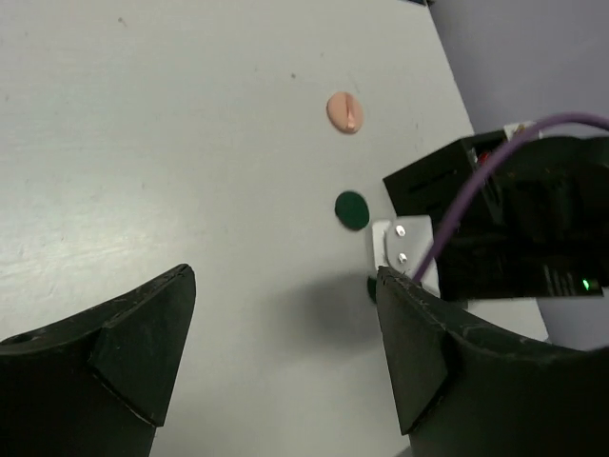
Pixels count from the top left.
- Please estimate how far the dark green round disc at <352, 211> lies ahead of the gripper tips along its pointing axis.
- That'd be 24.0 cm.
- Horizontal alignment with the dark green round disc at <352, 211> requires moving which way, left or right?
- Right, no doubt.
